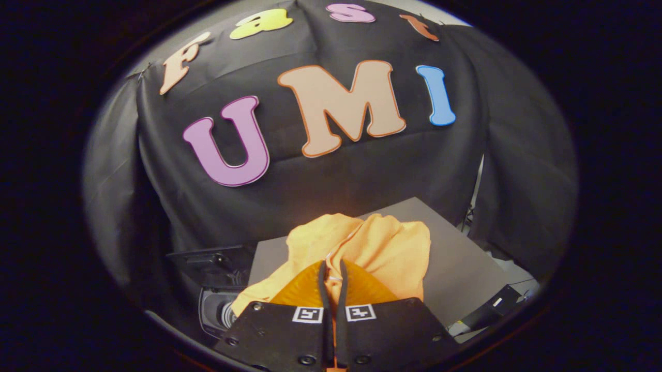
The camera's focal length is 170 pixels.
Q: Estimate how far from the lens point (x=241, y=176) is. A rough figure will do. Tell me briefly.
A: The photo places point (x=241, y=176) at a depth of 50 centimetres.
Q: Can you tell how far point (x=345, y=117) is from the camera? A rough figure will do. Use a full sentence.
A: From the viewpoint of this photo, point (x=345, y=117) is 43 centimetres away.
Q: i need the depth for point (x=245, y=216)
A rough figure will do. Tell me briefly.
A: Point (x=245, y=216) has a depth from the camera of 56 centimetres.
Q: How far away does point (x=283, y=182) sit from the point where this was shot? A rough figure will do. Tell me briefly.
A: From the lens, point (x=283, y=182) is about 52 centimetres away.
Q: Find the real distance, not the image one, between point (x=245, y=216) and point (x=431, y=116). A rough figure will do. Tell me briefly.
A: From point (x=245, y=216) to point (x=431, y=116) it is 80 centimetres.
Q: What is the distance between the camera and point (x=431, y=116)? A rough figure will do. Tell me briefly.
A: Point (x=431, y=116) is at a depth of 48 centimetres.
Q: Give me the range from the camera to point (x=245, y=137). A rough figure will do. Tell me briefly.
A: The depth of point (x=245, y=137) is 42 centimetres.
